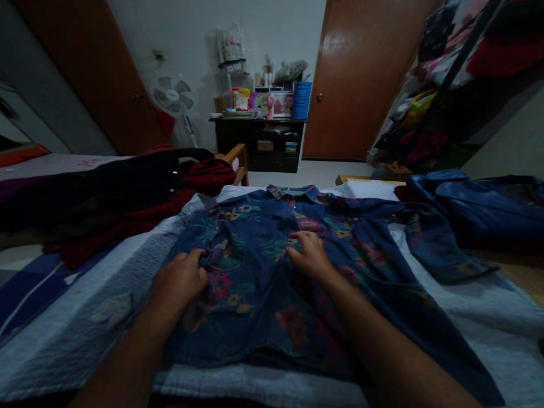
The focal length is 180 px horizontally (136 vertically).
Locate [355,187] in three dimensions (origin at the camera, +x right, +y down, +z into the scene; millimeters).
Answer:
(338, -88, 712)

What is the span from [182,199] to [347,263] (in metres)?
0.474

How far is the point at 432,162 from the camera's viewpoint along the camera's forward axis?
1.427 metres

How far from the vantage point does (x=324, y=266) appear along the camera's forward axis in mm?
315

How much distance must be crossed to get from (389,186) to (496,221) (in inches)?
14.08

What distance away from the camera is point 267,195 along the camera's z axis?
69.1 centimetres

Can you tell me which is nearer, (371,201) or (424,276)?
(424,276)

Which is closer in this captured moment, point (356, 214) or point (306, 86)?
point (356, 214)

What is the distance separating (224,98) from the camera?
1.588m

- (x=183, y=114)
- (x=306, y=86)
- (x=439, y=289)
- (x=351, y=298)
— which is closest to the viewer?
(x=351, y=298)

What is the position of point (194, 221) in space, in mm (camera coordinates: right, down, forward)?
(-220, 66, 500)

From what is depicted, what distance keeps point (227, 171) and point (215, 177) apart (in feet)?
0.171

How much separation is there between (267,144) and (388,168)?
46.61 inches

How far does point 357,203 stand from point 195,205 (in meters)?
0.491

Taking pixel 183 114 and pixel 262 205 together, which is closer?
pixel 262 205

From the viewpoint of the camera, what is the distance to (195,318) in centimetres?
32.7

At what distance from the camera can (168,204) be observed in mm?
434

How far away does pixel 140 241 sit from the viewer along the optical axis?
353 mm

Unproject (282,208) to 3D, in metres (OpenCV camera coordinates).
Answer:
(0.039, 0.022, 0.627)

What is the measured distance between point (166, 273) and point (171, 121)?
8.707 feet

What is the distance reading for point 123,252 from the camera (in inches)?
12.85

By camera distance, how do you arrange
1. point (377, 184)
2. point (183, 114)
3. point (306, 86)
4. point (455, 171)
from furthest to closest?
1. point (183, 114)
2. point (306, 86)
3. point (377, 184)
4. point (455, 171)

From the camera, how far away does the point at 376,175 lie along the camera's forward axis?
3.733 ft
